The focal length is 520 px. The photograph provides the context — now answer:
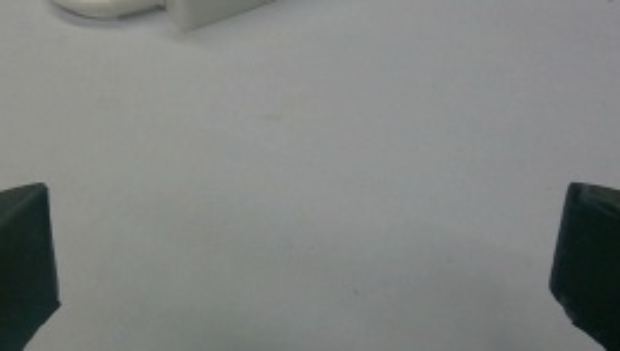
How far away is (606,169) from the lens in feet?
0.537

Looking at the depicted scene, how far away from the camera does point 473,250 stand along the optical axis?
14.4cm

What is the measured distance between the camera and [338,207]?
0.496 ft

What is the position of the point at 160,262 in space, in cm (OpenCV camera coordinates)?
(-4.1, 2.4, 13.7)

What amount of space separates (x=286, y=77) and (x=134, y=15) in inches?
2.93

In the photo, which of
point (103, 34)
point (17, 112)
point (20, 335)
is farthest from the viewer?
point (103, 34)

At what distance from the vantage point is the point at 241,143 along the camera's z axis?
0.541 feet

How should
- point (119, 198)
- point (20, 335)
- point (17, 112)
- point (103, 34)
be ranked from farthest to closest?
point (103, 34), point (17, 112), point (119, 198), point (20, 335)

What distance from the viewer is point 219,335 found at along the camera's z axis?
0.125 meters

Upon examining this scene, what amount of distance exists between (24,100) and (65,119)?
20 millimetres

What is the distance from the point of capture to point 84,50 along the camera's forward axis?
0.628ft

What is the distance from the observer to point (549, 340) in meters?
0.129

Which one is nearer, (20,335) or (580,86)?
(20,335)

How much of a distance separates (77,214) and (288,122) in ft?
0.238

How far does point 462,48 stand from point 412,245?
9.1 centimetres

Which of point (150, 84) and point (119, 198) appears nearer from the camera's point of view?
point (119, 198)

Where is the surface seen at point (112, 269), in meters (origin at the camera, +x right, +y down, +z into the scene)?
(-0.053, 0.025, 0.135)

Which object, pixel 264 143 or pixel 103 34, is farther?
pixel 103 34

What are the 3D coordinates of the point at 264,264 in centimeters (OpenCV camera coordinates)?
(-1.2, 2.4, 13.8)

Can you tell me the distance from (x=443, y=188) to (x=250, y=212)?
5.7 cm

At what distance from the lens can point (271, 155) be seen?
0.532 ft

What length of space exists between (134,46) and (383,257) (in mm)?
125

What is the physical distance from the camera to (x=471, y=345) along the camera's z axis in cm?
12.8
